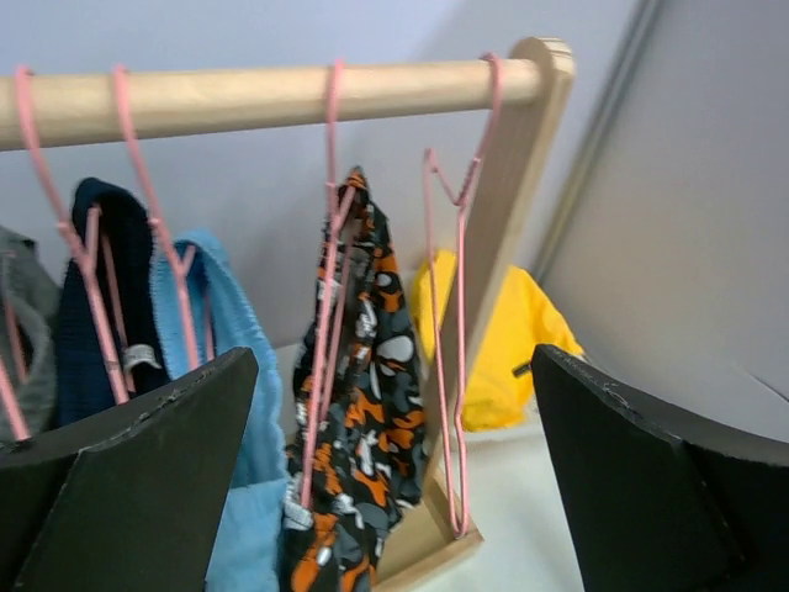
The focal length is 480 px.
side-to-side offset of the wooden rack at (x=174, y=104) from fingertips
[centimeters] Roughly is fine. 10 cm left
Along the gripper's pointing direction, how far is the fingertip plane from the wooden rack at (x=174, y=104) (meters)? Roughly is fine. about 0.12 m
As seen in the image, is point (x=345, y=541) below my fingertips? yes
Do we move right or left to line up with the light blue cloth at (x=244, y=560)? left
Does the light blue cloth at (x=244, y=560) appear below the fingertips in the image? yes
